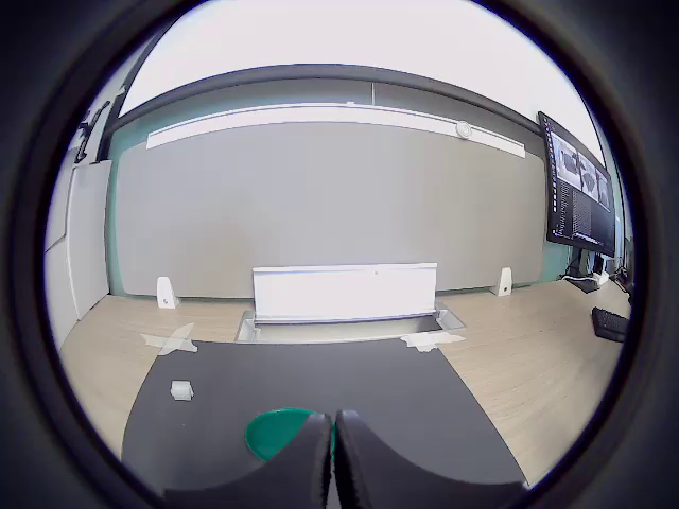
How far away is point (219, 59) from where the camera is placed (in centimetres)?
38.3

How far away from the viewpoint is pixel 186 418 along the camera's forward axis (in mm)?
215

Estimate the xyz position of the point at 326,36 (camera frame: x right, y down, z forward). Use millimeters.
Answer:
(-33, -452, 397)

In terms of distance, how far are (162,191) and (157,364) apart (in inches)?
12.27

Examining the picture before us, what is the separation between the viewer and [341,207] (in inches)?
18.97

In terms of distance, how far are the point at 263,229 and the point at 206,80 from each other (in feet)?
1.141

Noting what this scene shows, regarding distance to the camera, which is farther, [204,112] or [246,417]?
[204,112]

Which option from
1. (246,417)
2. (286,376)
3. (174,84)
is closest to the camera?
(246,417)

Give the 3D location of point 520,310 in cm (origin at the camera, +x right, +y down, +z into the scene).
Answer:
(35.9, 9.6, 49.0)

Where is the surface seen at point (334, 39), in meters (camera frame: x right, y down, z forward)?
(-0.016, -0.441, 0.402)

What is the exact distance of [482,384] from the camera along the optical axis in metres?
0.292

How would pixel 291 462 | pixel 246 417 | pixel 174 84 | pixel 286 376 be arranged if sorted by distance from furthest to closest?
pixel 174 84, pixel 286 376, pixel 246 417, pixel 291 462

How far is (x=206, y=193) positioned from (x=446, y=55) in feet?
1.869

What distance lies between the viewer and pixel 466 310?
0.506 metres

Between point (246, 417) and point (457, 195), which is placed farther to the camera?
point (457, 195)

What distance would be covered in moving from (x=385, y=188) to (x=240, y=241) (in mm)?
255

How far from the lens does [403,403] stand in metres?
0.278

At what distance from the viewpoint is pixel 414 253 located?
51.7 cm

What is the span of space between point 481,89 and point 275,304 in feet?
2.011

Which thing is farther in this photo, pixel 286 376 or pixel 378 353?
pixel 378 353

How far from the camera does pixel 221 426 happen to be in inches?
8.67

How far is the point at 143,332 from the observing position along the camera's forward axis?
0.365m

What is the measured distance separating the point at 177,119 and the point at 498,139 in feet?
2.152
